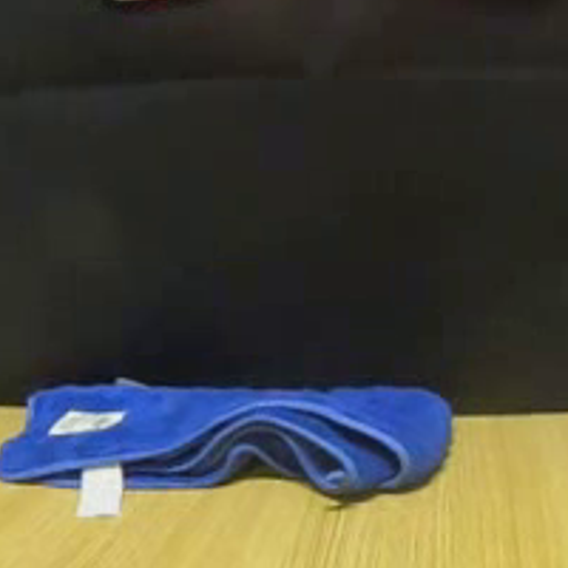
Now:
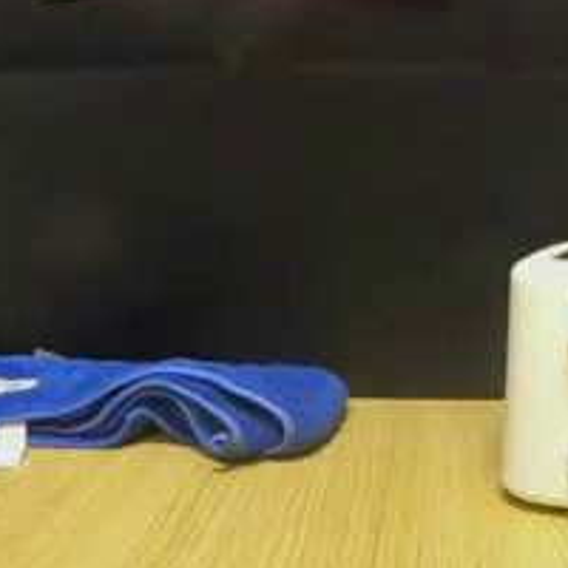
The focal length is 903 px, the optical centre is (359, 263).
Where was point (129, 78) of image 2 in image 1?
[205, 90]
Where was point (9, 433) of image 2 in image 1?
[105, 476]
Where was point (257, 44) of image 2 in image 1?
[342, 51]
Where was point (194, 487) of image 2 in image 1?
[311, 529]
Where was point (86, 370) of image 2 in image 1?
[174, 400]
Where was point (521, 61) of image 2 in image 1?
out of view
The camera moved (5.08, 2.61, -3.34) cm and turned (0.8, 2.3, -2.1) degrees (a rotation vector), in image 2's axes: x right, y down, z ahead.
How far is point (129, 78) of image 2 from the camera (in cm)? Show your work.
Same point in image 1: (205, 90)
Lens distortion: too large to triangulate
Depth by eye ≈ 73.0 cm
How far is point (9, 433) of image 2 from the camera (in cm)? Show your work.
Same point in image 1: (105, 476)
Lens distortion: too large to triangulate
Depth by eye ≈ 65.6 cm
